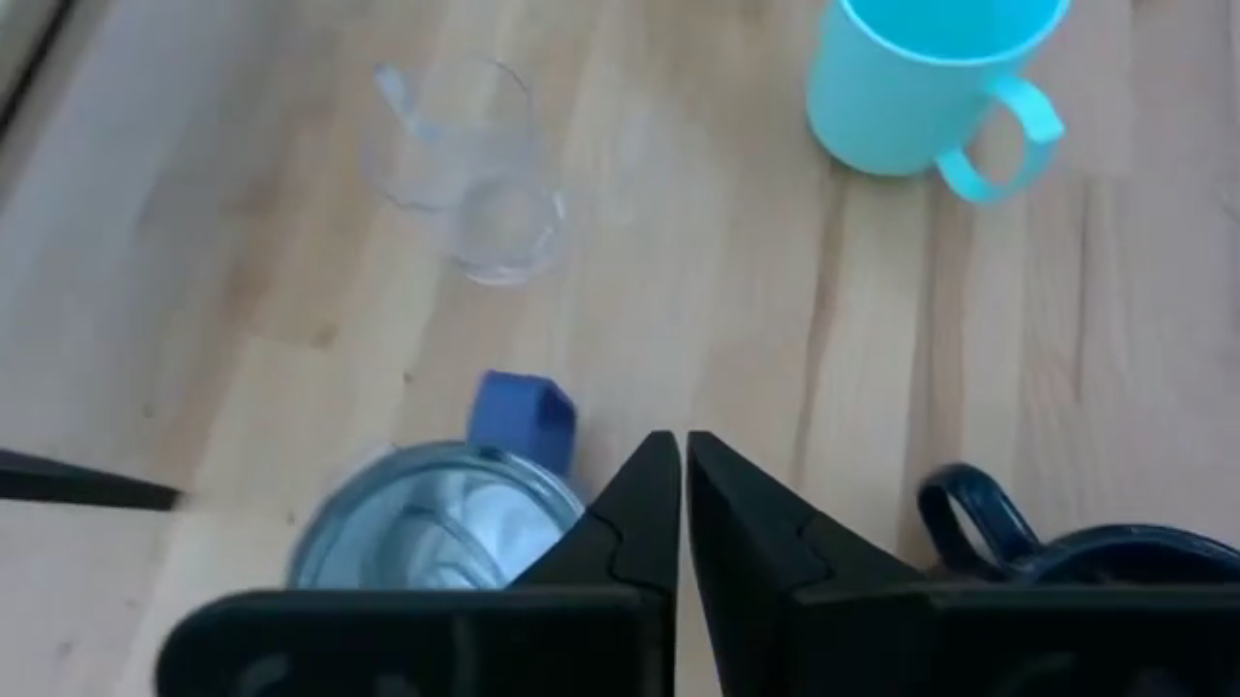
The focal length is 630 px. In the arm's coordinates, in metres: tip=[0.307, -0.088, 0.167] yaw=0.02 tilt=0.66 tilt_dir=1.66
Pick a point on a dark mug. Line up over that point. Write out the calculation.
Dark mug: pixel (1122, 562)
Spot straight below the gripper: (670, 519)
Gap right in the image ≈ 0.133 m
Gap up in the image ≈ -0.018 m
Image right, in the arm's axes = (cos(yaw), sin(yaw)) = (cos(0.02), sin(0.02)) = (1.000, 0.020)
Image up, in the arm's axes = (-sin(yaw), cos(yaw)) = (-0.020, 1.000)
Move = gap right × image right + gap up × image up = 0.133 × (1.000, 0.020) + (-0.018) × (-0.020, 1.000) = (0.133, -0.015) m
Goal = tip + move = (0.307, -0.088) + (0.133, -0.015) = (0.440, -0.103) m
Length of the move = √(0.133² + (-0.015)²) = 0.134 m
Lined up before moving (within 0.02 m)? 0.134 ≥ 0.02, so no
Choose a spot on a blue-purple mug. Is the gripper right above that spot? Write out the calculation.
Blue-purple mug: pixel (436, 523)
Spot straight below the gripper: (670, 519)
Gap right in the image ≈ -0.071 m
Gap up in the image ≈ -0.006 m
Image right, in the arm's axes = (cos(yaw), sin(yaw)) = (cos(0.02), sin(0.02)) = (1.000, 0.020)
Image up, in the arm's axes = (-sin(yaw), cos(yaw)) = (-0.020, 1.000)
Move = gap right × image right + gap up × image up = -0.071 × (1.000, 0.020) + (-0.006) × (-0.020, 1.000) = (-0.071, -0.007) m
Goal = tip + move = (0.307, -0.088) + (-0.071, -0.007) = (0.236, -0.095) m
Length of the move = √((-0.071)² + (-0.007)²) = 0.071 m
Lined up (within 0.02 m)? 0.071 ≥ 0.02, so no
